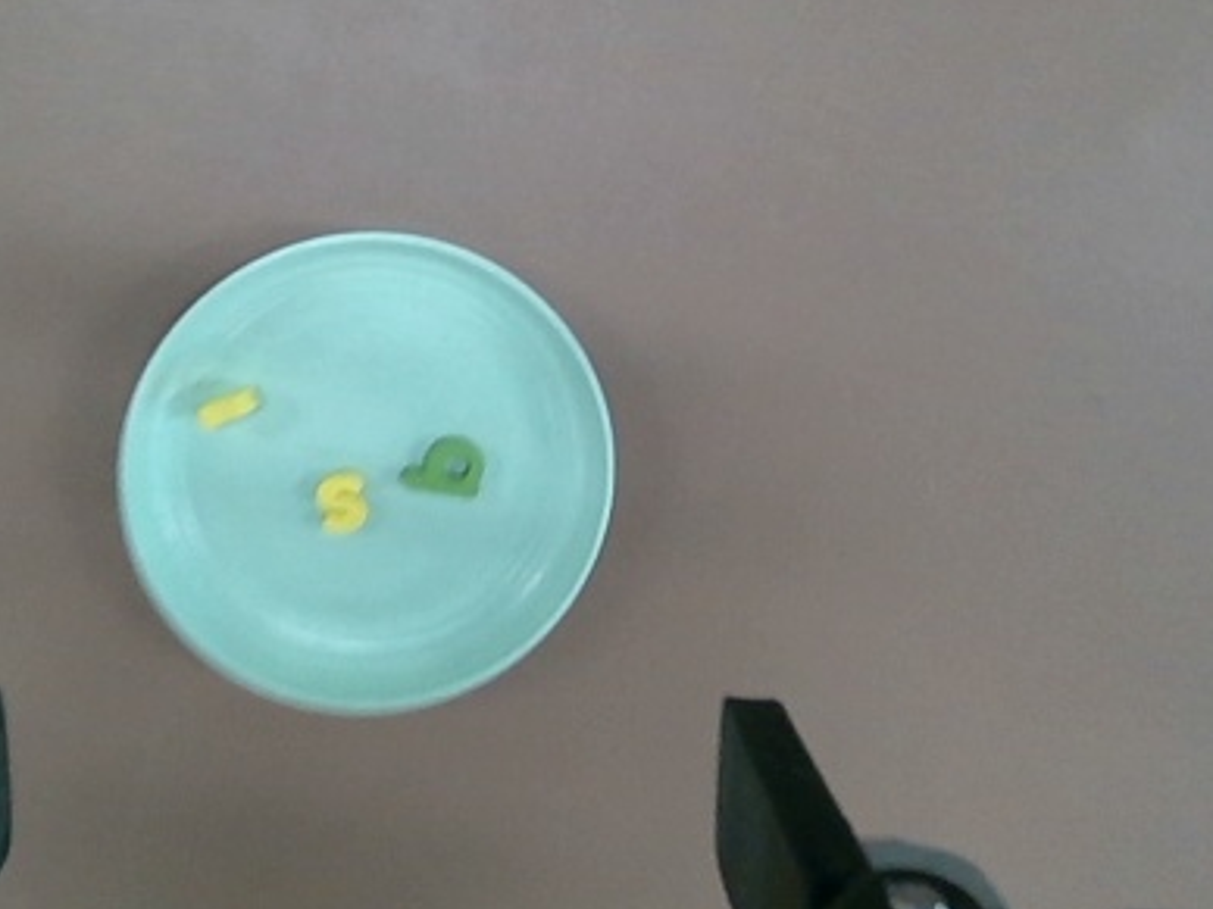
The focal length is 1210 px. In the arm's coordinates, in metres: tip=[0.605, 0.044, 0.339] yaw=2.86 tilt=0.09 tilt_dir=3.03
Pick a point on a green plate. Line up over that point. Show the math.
Green plate: pixel (379, 345)
Spot straight below the gripper: (350, 351)
Offset right in the image ≈ 0.012 m
Offset up in the image ≈ 0.001 m
Image right, in the arm's axes = (cos(yaw), sin(yaw)) = (cos(2.86), sin(2.86)) = (-0.961, 0.278)
Image up, in the arm's axes = (-sin(yaw), cos(yaw)) = (-0.278, -0.961)
Move = offset right * image right + offset up * image up = 0.012 * (-0.961, 0.278) + 0.001 * (-0.278, -0.961) = (-0.012, 0.002) m
New position = tip + move = (0.605, 0.044) + (-0.012, 0.002) = (0.593, 0.046) m
Length of the move = sqrt((-0.012)^2 + 0.002^2) = 0.012 m
Lined up to begin with (within 0.02 m)? 0.012 < 0.02, so yes
